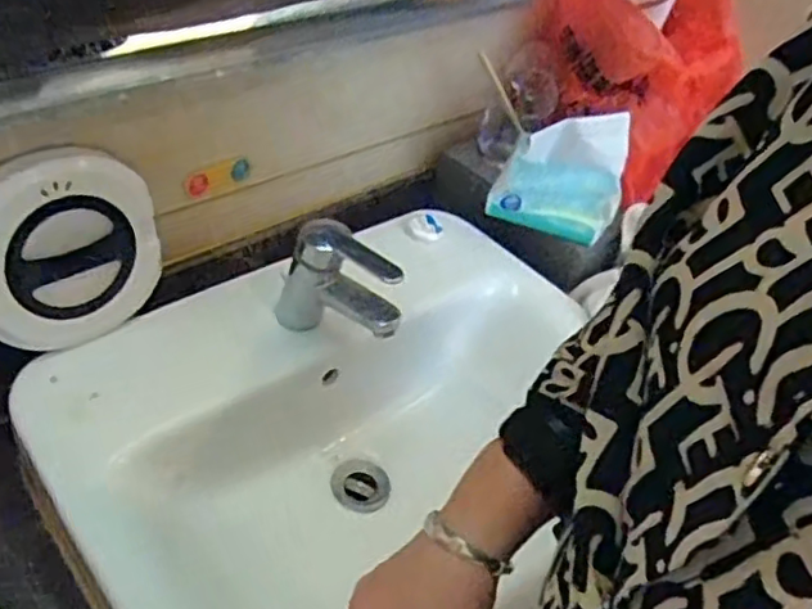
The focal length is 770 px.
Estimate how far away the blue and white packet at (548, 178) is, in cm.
82.9
